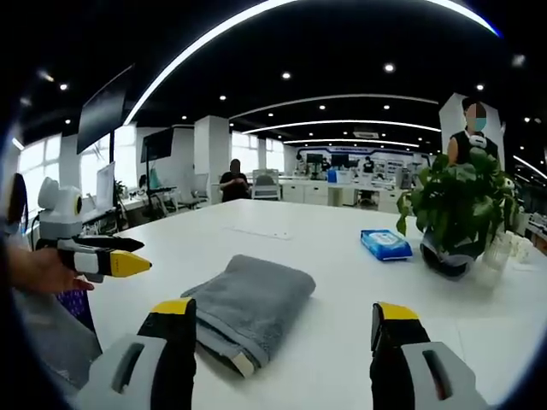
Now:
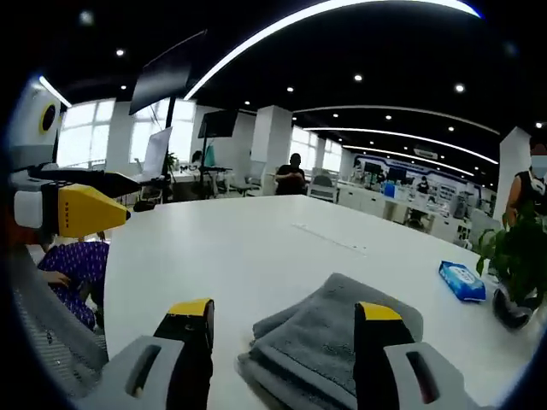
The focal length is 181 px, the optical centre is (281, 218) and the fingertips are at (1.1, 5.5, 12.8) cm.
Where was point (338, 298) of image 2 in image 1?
[239, 271]
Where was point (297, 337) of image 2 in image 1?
[205, 298]
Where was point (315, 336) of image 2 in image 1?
[218, 296]
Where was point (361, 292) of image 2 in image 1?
[256, 265]
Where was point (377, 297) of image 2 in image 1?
[268, 267]
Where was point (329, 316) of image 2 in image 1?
[230, 283]
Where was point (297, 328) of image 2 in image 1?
[205, 292]
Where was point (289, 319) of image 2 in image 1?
[201, 288]
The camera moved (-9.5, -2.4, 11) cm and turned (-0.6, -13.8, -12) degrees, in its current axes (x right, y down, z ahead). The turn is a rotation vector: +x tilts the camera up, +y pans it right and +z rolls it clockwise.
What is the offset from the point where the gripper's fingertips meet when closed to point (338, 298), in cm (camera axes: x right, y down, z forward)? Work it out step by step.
In image 1: (239, 271)
Lens distortion: too large to triangulate
Estimated depth ≈ 21.4 cm
Right of the camera ≈ 7.5 cm
Down from the camera ≈ 10.6 cm
From the fingertips = (right, down, depth) - fingertips = (7.5, 10.6, 21.4) - (1.1, 5.5, 12.8) = (6.4, 5.1, 8.6) cm
Would the fingertips close on that exact spot? no
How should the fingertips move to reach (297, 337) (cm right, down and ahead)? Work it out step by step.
In image 1: (205, 298)
Lens distortion: too large to triangulate
Estimated depth ≈ 16.0 cm
Right of the camera ≈ 1.7 cm
Down from the camera ≈ 12.6 cm
From the fingertips = (right, down, depth) - fingertips = (1.7, 12.6, 16.0) - (1.1, 5.5, 12.8) = (0.6, 7.1, 3.2) cm
Would the fingertips close on that exact spot? no
